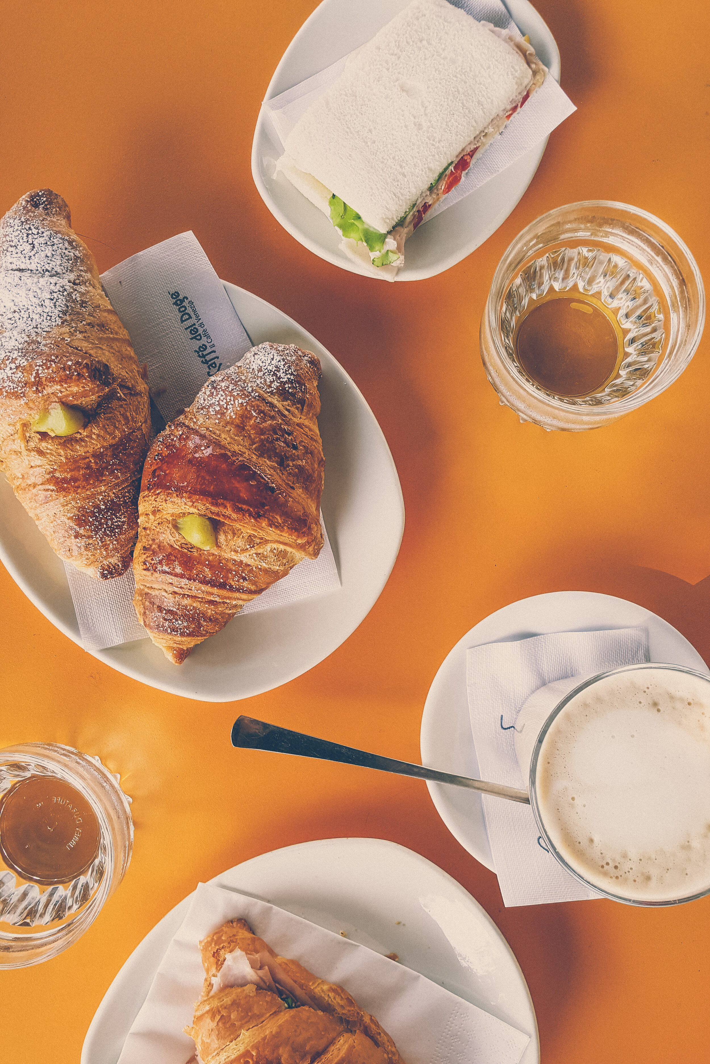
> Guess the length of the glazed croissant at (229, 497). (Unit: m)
0.128 metres
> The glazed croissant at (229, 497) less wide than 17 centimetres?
yes
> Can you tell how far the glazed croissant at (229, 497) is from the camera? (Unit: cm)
30.4 centimetres
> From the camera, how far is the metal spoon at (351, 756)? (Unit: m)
0.327 metres
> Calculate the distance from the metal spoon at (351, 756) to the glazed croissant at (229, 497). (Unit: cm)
11.5 centimetres
